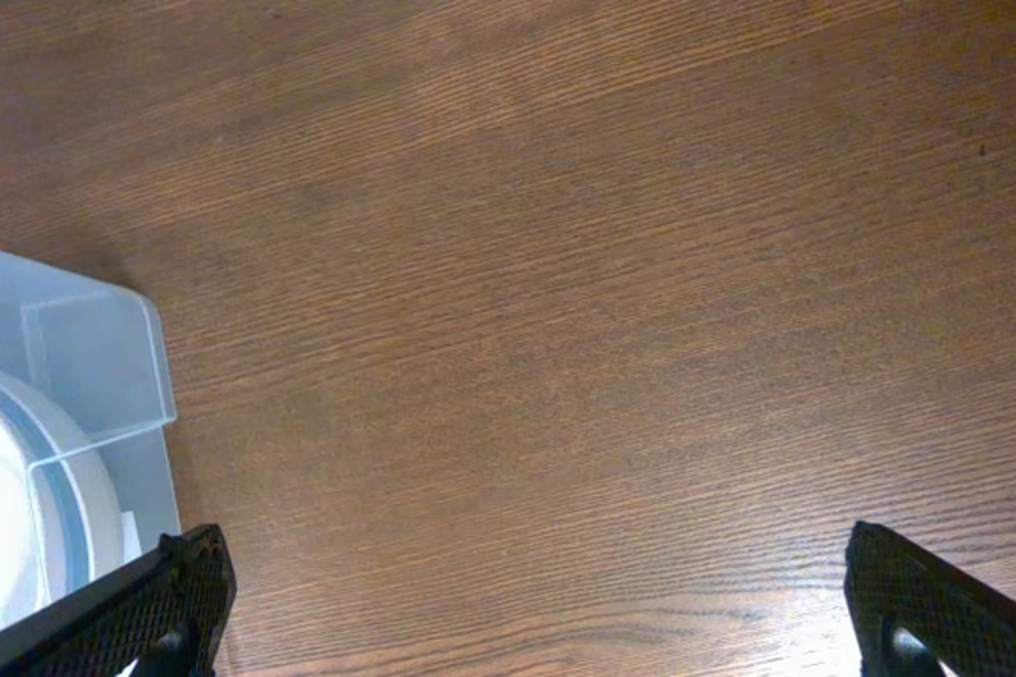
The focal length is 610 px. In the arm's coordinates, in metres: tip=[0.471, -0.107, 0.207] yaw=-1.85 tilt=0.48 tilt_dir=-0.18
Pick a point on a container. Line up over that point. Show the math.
Container: pixel (51, 403)
Going straight down, the gripper lands at: (547, 426)
Gap right in the image ≈ -0.242 m
Gap up in the image ≈ 0.010 m
Image right, in the arm's axes = (cos(yaw), sin(yaw)) = (cos(-1.85), sin(-1.85)) = (-0.276, -0.961)
Image up, in the arm's axes = (-sin(yaw), cos(yaw)) = (0.961, -0.276)
Move = gap right · image right + gap up · image up = -0.242 · (-0.276, -0.961) + 0.010 · (0.961, -0.276) = (0.076, 0.230) m
Goal = tip + move = (0.471, -0.107) + (0.076, 0.230) = (0.547, 0.123) m
Length of the move = √(0.076² + 0.230²) = 0.242 m
Already lined up (within 0.02 m)? 0.242 ≥ 0.02, so no
